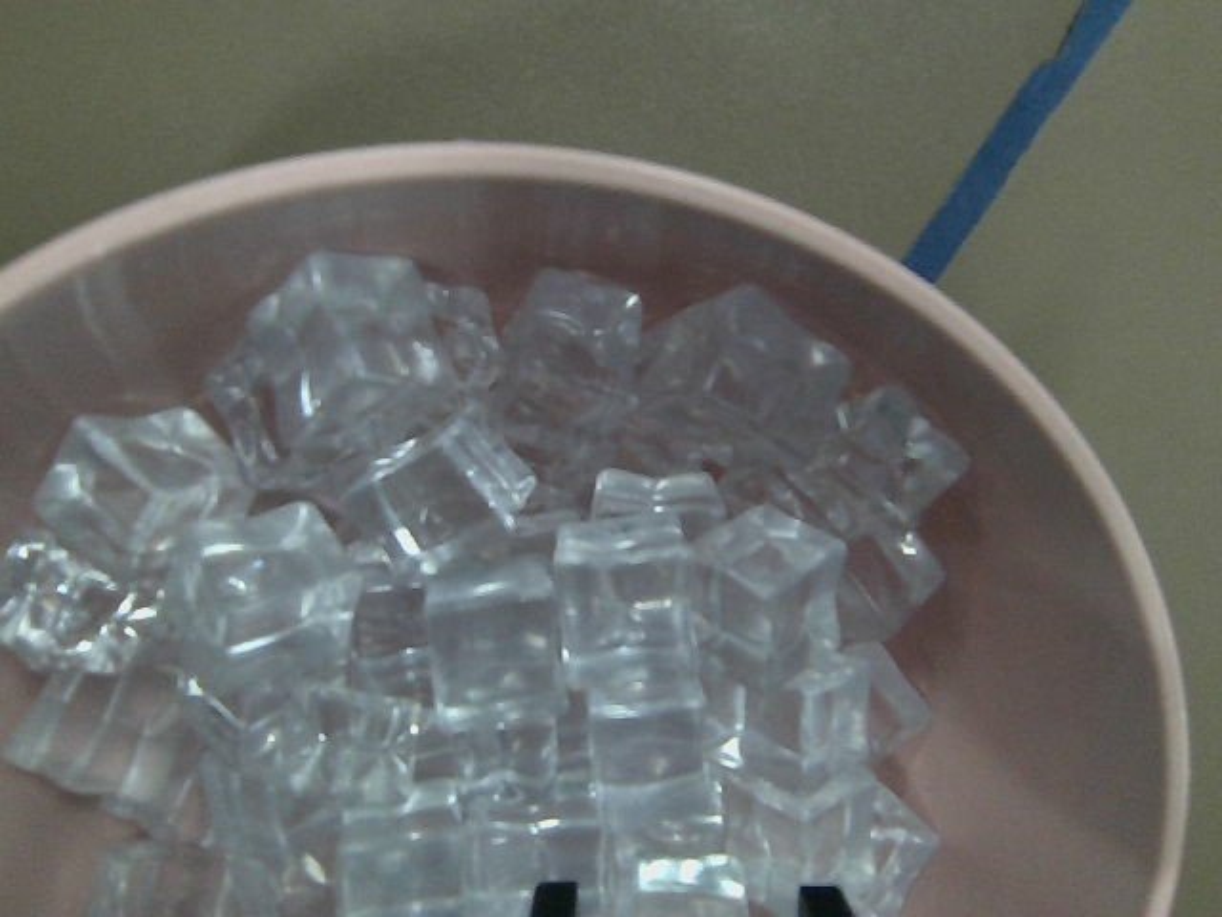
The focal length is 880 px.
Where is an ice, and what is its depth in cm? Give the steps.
Location: (128, 478)
Endpoints: (89, 414), (172, 540)
Span in the image = sqrt((172 - 89)^2 + (540 - 414)^2) = 151 px
True span: about 2.3 cm
Distance from the camera = focal length * true span / span in the image = 880 * 2.3 / 151 = 13.4 cm
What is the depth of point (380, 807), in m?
0.155
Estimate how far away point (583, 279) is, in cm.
15.0
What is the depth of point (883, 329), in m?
0.119
